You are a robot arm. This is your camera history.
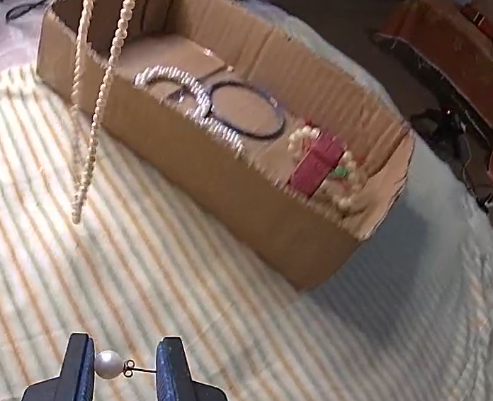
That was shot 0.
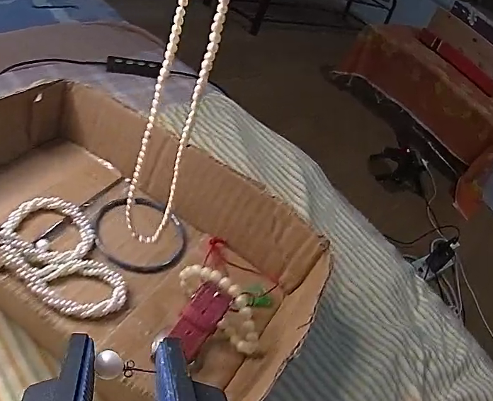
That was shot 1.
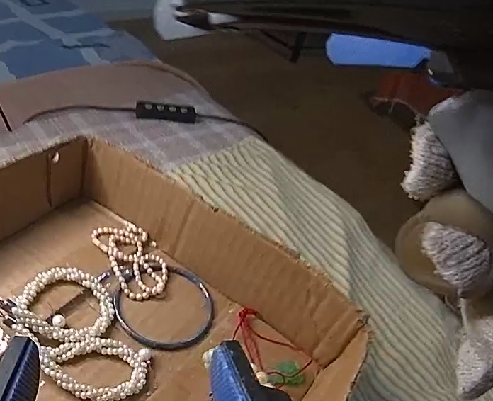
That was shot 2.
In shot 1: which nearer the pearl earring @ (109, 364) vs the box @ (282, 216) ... the pearl earring
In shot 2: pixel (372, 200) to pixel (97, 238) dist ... 98.0 centimetres
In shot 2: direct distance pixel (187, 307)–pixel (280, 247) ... 7.9 centimetres
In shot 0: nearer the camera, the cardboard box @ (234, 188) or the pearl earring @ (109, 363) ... the pearl earring
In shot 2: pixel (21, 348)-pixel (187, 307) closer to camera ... pixel (21, 348)
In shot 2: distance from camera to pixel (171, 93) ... 55.9 centimetres
